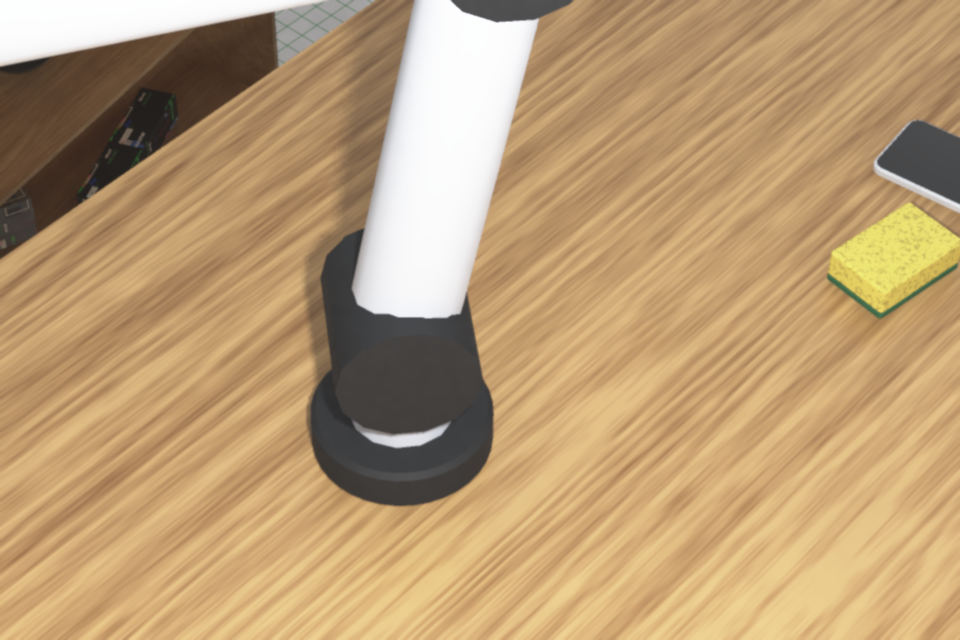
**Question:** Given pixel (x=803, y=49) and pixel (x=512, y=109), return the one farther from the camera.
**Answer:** pixel (x=803, y=49)

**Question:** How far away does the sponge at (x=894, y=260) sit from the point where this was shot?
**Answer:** 177 cm

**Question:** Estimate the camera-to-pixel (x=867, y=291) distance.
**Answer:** 176 cm

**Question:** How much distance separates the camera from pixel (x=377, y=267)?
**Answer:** 152 cm

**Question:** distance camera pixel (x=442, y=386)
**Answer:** 157 cm

